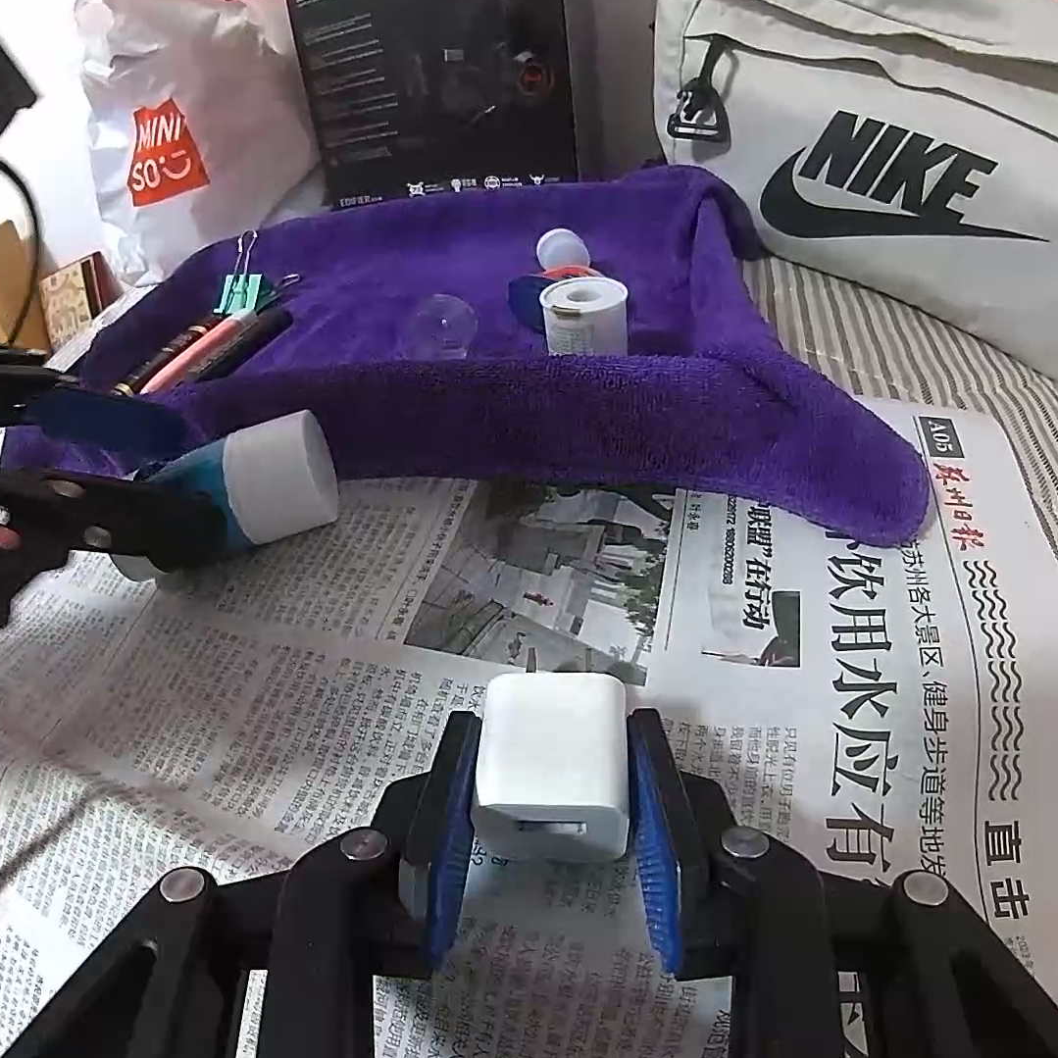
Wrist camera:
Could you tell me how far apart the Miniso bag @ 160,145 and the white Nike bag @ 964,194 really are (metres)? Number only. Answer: 0.513
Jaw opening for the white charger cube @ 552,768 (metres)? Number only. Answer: 0.026
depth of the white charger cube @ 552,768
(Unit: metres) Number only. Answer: 0.099
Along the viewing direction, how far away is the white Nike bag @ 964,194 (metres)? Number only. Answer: 0.183
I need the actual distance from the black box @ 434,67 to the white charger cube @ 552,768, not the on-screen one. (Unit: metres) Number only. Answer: 0.449
